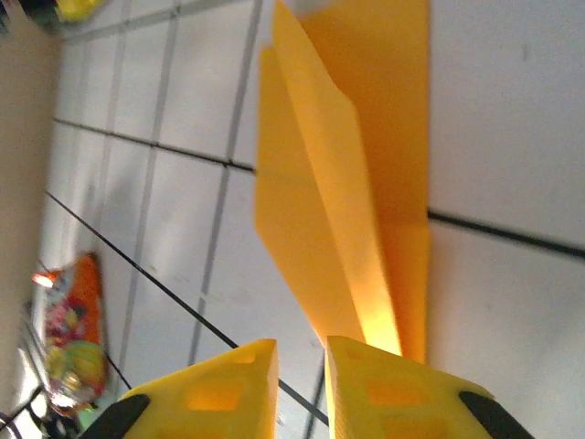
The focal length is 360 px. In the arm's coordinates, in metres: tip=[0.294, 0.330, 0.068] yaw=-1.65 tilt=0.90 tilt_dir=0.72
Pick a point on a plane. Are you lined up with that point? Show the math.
Plane: at (346, 165)
Spot straight below the gripper: (403, 326)
Offset right in the image ~ -0.018 m
Offset up in the image ~ 0.065 m
Image right, in the arm's axes = (cos(yaw), sin(yaw)) = (cos(-1.65), sin(-1.65)) = (-0.079, -0.997)
Image up, in the arm's axes = (-sin(yaw), cos(yaw)) = (0.997, -0.079)
Move = offset right * image right + offset up * image up = -0.018 * (-0.079, -0.997) + 0.065 * (0.997, -0.079) = (0.066, 0.013) m
Goal = tip + move = (0.294, 0.330) + (0.066, 0.013) = (0.360, 0.343) m
Distance to move = sqrt(0.066**2 + 0.013**2) = 0.067 m
Lined up (within 0.02 m)? 0.067 >= 0.02, so no
